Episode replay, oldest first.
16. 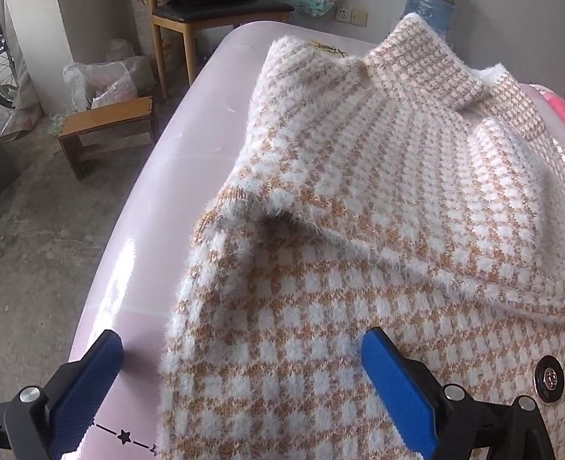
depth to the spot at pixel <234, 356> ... 9.8 centimeters.
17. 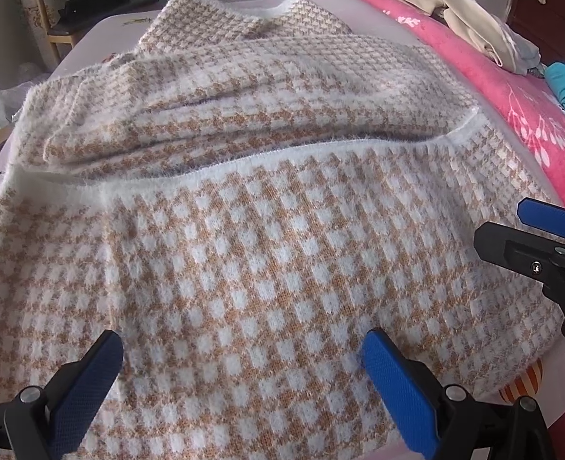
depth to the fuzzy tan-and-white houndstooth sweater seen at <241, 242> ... 13.5 centimeters.
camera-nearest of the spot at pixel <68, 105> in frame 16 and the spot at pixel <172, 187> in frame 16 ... The spot at pixel <172, 187> in frame 16.
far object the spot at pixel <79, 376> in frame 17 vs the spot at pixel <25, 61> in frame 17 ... The spot at pixel <25, 61> in frame 17.
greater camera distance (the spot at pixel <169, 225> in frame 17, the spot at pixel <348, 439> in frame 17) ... The spot at pixel <169, 225> in frame 17.
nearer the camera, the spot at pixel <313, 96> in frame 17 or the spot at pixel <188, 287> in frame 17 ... The spot at pixel <188, 287> in frame 17.
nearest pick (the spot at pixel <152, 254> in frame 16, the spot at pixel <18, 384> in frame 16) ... The spot at pixel <152, 254> in frame 16.
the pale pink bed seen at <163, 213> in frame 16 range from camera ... 14.6 centimeters.
